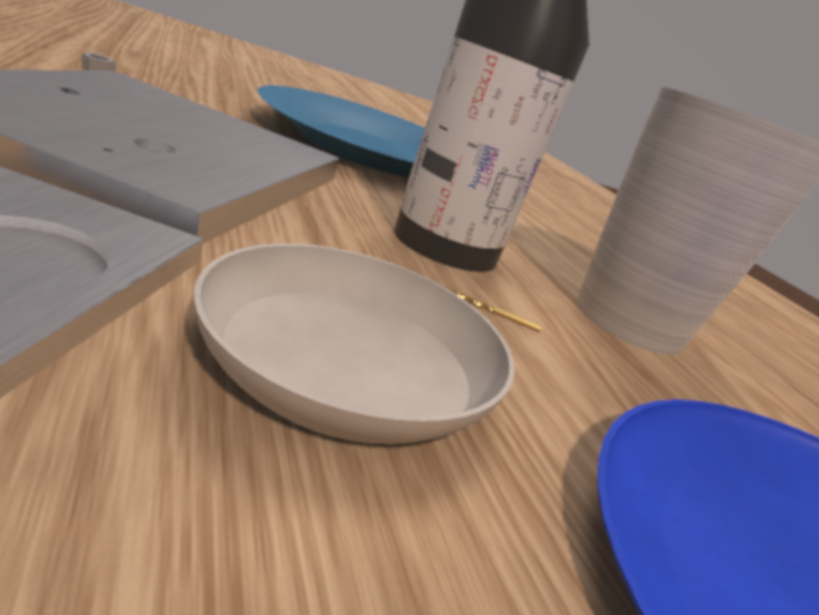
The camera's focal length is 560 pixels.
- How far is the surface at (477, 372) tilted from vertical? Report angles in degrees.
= 39
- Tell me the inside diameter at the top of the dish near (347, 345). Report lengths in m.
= 0.104
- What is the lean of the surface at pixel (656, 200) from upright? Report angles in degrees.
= 5
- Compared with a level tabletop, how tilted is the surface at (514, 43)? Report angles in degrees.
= 90
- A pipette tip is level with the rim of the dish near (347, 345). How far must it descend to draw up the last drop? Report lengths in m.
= 0.016
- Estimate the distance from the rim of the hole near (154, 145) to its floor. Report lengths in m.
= 0.005
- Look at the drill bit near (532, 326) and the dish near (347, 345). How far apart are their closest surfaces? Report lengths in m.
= 0.039
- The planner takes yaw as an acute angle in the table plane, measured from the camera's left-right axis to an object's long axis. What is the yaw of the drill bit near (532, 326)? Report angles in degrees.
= 17
